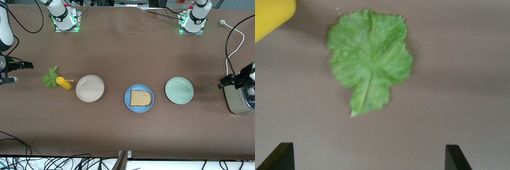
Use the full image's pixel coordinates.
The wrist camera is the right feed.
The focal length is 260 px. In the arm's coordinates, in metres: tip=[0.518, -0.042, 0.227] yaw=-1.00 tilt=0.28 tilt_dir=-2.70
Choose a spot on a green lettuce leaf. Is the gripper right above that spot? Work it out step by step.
Green lettuce leaf: pixel (369, 57)
Going straight down, the gripper lands at: (384, 45)
Error right in the picture ≈ -0.021 m
Error up in the picture ≈ -0.018 m
Picture right, in the arm's axes = (cos(yaw), sin(yaw)) = (cos(-1.00), sin(-1.00)) = (0.540, -0.841)
Picture up, in the arm's axes = (-sin(yaw), cos(yaw)) = (0.841, 0.540)
Move = error right × picture right + error up × picture up = -0.021 × (0.540, -0.841) + (-0.018) × (0.841, 0.540) = (-0.026, 0.008) m
Target = tip + move = (0.518, -0.042) + (-0.026, 0.008) = (0.492, -0.034) m
Length of the move = √((-0.026)² + 0.008²) = 0.027 m
Lined up (within 0.02 m)? 0.027 ≥ 0.02, so no
